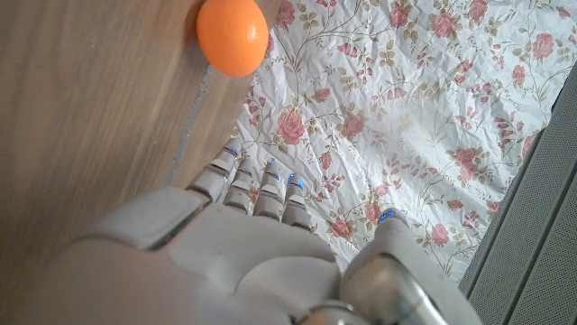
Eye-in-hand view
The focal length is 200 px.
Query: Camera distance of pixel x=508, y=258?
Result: 1.091 meters
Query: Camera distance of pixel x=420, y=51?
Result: 0.532 meters
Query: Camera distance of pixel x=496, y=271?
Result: 1.124 meters
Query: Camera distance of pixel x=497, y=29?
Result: 0.531 meters
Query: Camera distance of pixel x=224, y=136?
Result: 0.471 meters
